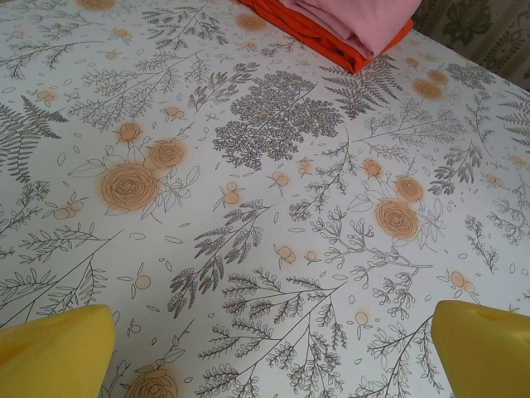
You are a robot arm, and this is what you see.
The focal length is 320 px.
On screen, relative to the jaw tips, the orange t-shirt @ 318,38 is higher.
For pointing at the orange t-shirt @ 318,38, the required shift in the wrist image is up.
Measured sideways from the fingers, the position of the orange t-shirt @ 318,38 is 2.3 inches right.
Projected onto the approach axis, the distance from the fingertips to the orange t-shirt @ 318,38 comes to 14.7 inches.
